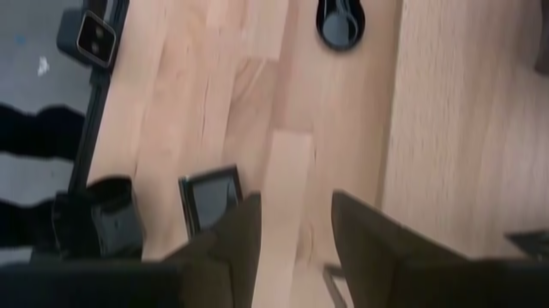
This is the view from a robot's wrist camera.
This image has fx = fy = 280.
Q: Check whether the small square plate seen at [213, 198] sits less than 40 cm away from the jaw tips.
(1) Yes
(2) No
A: (1)
